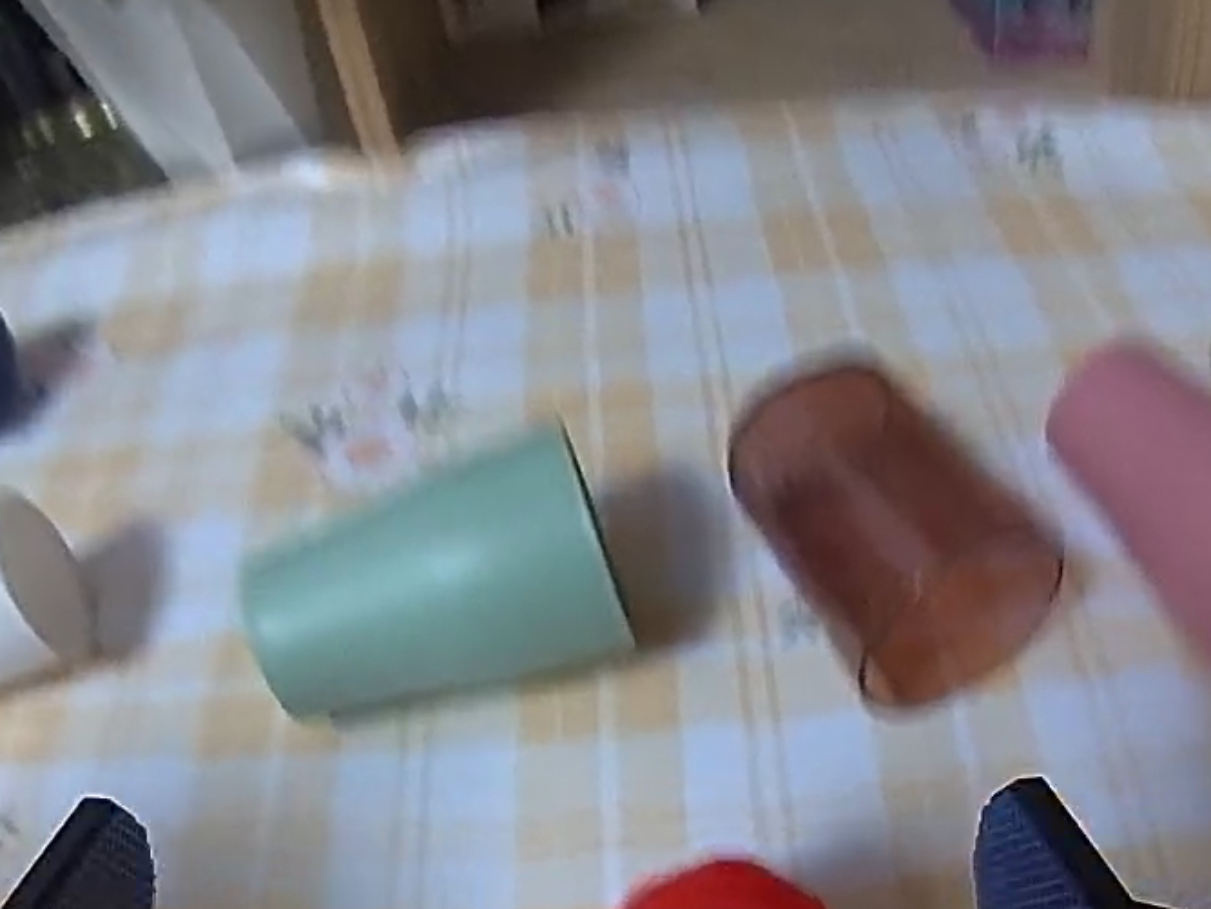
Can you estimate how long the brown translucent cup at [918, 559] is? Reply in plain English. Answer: Probably 0.110 m.
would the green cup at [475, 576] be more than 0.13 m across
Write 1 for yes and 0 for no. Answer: 0
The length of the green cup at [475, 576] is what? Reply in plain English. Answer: I'd say 0.106 m.
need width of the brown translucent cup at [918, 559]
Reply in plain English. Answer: Around 0.063 m, I'd say.
